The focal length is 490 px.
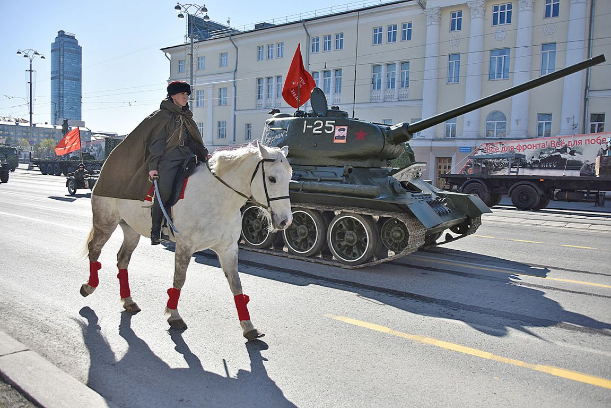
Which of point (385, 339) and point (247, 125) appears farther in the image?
point (247, 125)

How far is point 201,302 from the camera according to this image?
6.03m

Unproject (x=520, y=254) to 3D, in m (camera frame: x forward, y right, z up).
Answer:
(9.77, 4.27, -1.00)

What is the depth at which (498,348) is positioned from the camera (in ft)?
15.6

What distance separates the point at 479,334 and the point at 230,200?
2.93 meters

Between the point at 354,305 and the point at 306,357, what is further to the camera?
the point at 354,305

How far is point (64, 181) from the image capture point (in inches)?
1314

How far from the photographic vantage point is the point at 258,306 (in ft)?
19.4

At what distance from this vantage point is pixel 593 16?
92.3 feet

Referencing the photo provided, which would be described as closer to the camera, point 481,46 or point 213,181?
point 213,181

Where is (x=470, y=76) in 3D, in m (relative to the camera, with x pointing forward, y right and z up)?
(31.44, 10.53, 8.12)

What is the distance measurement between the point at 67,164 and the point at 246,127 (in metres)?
15.6

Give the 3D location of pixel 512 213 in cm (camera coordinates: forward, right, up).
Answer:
(1886, 794, -36)

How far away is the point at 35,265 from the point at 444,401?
6529mm

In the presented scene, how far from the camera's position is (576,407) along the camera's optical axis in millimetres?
3637

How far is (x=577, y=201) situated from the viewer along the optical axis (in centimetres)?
2027

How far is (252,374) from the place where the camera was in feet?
13.5

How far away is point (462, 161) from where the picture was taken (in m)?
31.9

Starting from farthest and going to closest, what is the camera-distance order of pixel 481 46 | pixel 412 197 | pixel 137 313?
pixel 481 46
pixel 412 197
pixel 137 313

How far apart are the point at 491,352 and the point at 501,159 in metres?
20.1

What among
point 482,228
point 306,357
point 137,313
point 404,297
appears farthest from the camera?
point 482,228

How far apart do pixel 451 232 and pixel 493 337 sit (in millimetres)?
7417

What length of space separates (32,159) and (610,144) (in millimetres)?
49817
